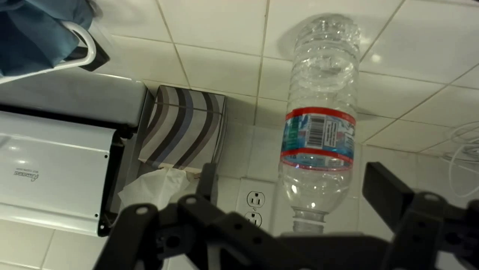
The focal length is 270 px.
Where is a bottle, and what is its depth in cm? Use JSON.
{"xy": [315, 170], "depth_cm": 21.7}
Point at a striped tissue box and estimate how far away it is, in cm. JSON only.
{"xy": [187, 126], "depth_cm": 44.3}
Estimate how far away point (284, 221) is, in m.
0.511
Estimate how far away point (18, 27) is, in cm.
27.2
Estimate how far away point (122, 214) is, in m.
0.105
